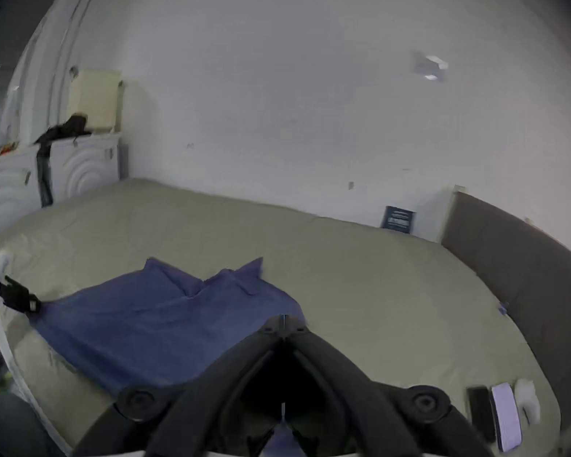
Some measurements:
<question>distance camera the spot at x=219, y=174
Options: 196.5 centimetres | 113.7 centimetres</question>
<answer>113.7 centimetres</answer>
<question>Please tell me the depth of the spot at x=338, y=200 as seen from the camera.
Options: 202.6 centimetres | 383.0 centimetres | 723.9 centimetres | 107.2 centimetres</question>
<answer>107.2 centimetres</answer>
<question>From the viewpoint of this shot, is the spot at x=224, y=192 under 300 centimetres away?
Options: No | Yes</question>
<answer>Yes</answer>
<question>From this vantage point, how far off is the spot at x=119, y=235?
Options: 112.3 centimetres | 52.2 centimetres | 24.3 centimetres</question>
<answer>52.2 centimetres</answer>
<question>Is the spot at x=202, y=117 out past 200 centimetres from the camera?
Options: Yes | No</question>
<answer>No</answer>
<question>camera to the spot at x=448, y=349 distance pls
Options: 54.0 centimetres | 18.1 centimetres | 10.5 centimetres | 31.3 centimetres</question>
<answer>31.3 centimetres</answer>
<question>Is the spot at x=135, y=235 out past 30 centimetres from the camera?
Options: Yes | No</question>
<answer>Yes</answer>
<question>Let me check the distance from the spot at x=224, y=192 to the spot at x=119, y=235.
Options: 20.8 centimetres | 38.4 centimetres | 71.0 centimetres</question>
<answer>71.0 centimetres</answer>
